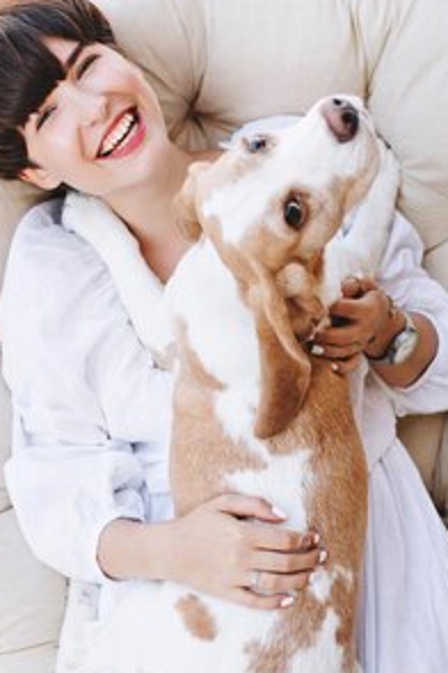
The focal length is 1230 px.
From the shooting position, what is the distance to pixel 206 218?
138 cm

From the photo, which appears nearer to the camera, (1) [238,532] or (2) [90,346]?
(1) [238,532]

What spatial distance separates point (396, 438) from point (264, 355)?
51 centimetres

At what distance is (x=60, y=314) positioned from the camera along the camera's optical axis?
5.53ft

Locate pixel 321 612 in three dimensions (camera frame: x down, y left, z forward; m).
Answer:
(0.32, -0.11, 1.40)

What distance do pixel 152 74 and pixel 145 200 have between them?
0.78 ft

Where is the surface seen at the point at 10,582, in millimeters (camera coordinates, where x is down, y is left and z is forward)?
(338, 294, 1676)

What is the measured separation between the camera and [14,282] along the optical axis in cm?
174

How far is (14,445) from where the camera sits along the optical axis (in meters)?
1.71

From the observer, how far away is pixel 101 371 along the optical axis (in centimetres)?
171

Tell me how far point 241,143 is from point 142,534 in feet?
1.62

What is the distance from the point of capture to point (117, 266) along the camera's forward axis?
1.72 metres

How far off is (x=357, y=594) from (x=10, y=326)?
624mm

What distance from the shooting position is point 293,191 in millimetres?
1328

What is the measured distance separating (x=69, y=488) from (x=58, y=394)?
13 cm

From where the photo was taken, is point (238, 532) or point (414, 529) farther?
point (414, 529)

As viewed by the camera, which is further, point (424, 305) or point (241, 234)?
point (424, 305)

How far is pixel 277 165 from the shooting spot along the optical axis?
135cm

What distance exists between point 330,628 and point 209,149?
840mm

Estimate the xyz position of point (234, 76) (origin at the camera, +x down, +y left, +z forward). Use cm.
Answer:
(-40, -2, 188)

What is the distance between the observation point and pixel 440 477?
1912 mm
